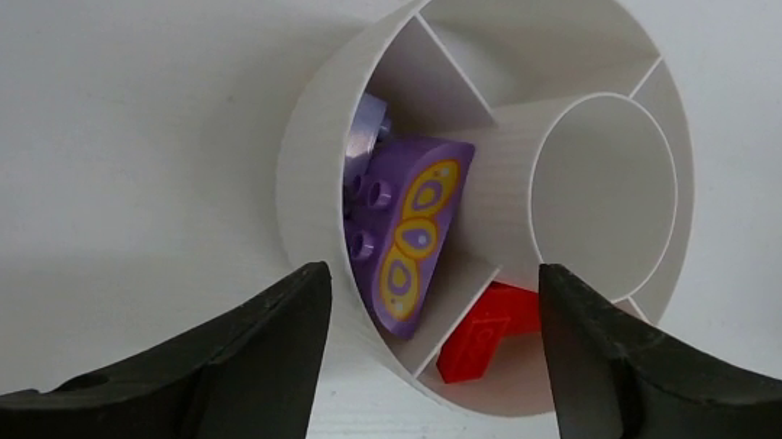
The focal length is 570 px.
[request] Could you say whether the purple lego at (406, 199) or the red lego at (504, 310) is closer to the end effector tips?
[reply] the purple lego
